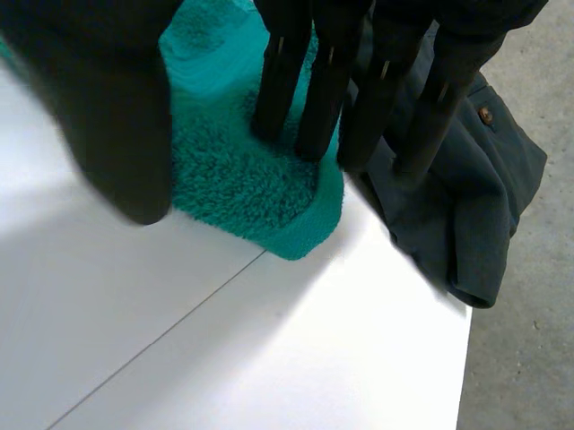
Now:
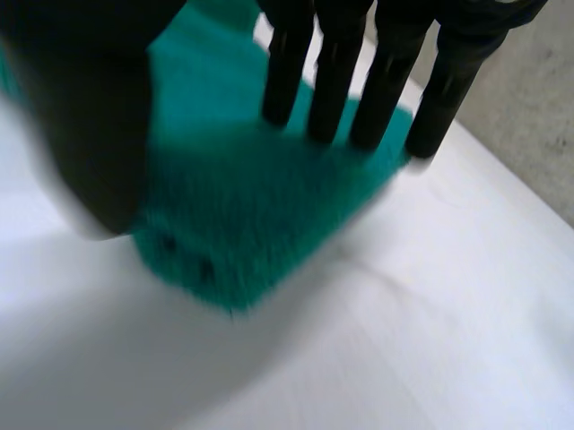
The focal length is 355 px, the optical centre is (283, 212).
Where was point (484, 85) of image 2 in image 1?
out of view
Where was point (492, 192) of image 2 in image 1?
out of view
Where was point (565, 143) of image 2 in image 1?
out of view
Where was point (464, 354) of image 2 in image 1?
out of view
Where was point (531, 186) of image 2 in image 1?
out of view
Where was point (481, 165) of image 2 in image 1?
out of view
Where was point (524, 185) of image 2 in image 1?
out of view
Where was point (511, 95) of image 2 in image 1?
out of view
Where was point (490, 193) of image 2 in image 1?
out of view
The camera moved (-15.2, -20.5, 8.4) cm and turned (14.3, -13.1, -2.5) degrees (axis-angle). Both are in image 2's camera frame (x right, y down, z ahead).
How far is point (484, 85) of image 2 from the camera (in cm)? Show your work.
Match in image 1: out of view, so can't triangulate
Depth ≈ 58.8 cm
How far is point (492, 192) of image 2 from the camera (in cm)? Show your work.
Match in image 1: out of view, so can't triangulate
Depth ≈ 42.8 cm
